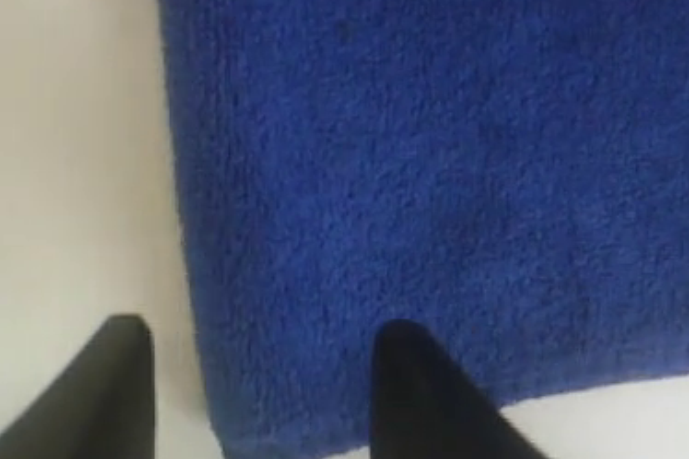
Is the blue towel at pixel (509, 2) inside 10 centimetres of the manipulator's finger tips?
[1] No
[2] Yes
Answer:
[2]
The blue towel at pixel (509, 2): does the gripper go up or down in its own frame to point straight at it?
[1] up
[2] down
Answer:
[1]
